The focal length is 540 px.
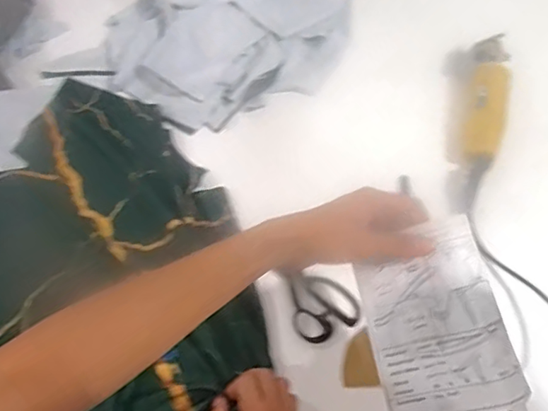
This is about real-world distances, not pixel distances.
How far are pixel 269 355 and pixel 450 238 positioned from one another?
30.2 cm

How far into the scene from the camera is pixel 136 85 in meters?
0.869

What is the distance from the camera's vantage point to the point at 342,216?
1.541 feet

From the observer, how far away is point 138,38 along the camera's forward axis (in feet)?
2.874

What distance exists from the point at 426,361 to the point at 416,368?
0.036ft

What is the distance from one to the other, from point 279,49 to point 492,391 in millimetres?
636

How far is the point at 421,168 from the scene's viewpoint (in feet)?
2.649

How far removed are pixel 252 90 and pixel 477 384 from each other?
0.572 metres

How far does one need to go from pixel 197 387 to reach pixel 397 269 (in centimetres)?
30.5

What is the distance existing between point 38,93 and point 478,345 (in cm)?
74.7

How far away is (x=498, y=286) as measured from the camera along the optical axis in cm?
69.0

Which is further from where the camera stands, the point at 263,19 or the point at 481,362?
the point at 263,19

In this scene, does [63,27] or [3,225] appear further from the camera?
[63,27]

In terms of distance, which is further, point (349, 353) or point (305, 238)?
point (349, 353)

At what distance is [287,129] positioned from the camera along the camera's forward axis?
852 mm

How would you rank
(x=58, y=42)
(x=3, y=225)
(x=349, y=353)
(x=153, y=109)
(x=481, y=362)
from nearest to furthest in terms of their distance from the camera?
1. (x=481, y=362)
2. (x=349, y=353)
3. (x=3, y=225)
4. (x=153, y=109)
5. (x=58, y=42)

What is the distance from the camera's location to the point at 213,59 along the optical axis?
0.856 metres

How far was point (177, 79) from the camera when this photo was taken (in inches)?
33.47

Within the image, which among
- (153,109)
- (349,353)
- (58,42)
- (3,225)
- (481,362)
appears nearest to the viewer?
(481,362)

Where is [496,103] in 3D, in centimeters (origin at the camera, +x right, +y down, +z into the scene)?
(34.1, -15.6, 80.1)

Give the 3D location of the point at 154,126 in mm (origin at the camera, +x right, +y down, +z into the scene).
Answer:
(-188, -126, 851)

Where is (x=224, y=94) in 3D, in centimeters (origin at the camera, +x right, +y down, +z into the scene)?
(-7.8, -17.9, 85.4)

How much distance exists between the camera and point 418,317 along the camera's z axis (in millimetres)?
474
